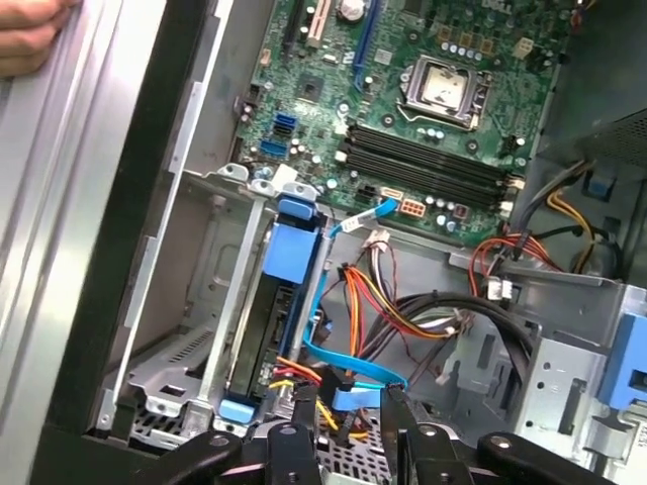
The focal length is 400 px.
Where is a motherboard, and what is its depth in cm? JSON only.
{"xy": [409, 101], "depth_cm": 33.9}
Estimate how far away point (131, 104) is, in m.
0.360
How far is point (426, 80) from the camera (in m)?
0.340
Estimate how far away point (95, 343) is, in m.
0.185
